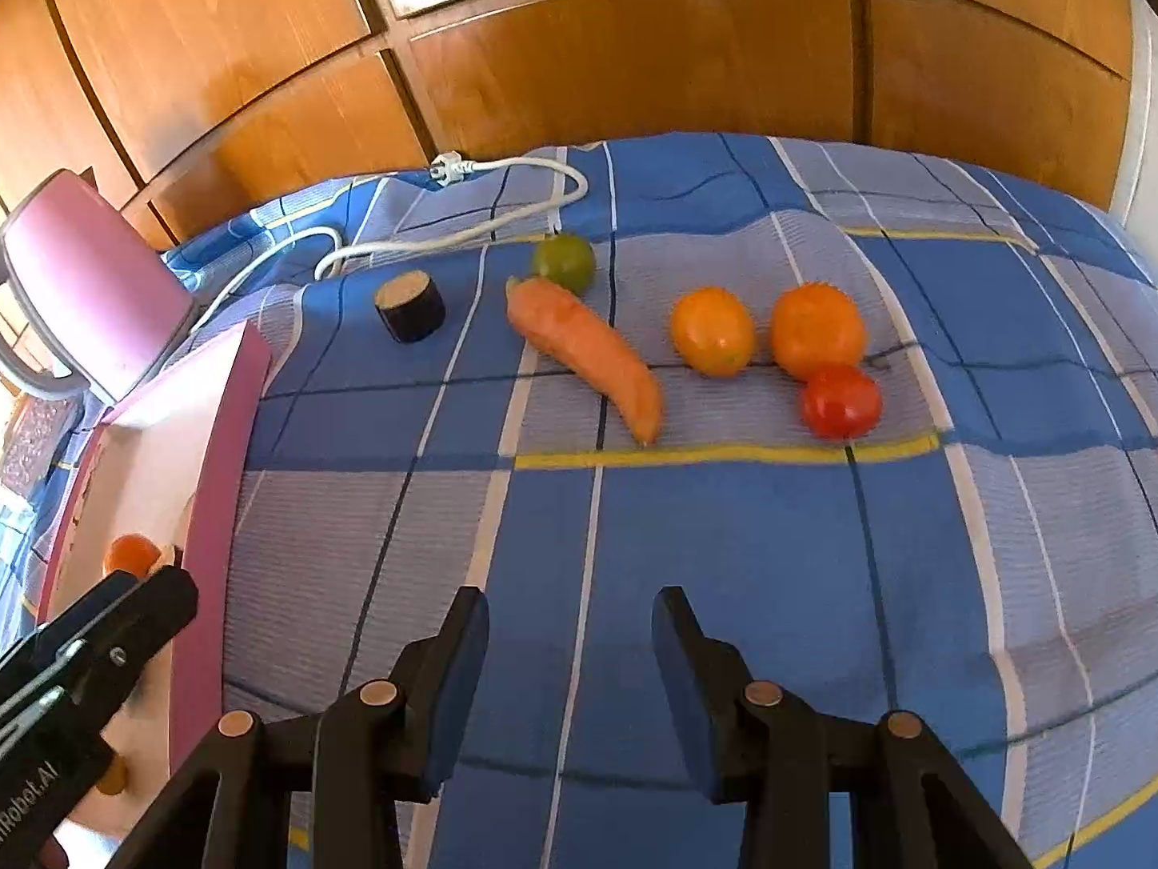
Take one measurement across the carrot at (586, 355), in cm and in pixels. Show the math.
Real size ≈ 2.3 cm
Edges: (573, 370), (611, 328)
Apparent size = sqrt((611 - 573)^2 + (370 - 328)^2) = 57 px
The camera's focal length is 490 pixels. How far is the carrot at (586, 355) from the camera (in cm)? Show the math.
Depth = focal length * real size / apparent size = 490 * 2.3 / 57 = 19.8 cm
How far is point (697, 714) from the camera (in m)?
0.075
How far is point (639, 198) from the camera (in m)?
0.276
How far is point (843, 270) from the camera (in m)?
0.202
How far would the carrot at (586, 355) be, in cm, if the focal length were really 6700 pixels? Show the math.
Depth = focal length * real size / apparent size = 6700 * 2.3 / 57 = 270.4 cm
